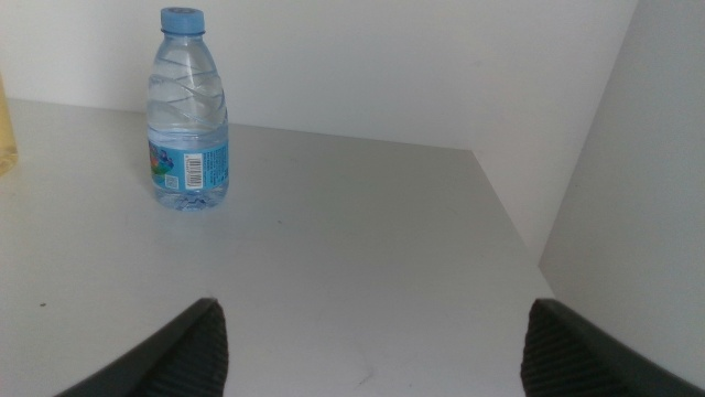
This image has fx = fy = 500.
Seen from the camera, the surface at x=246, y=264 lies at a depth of 38.9 centimeters.
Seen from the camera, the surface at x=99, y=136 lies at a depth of 57.2 centimeters.
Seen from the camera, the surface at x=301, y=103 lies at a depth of 63.3 centimeters.
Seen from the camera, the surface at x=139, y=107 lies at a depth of 62.9 centimeters.
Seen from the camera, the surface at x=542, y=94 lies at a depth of 63.9 centimeters.
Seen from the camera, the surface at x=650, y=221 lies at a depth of 53.3 centimeters.
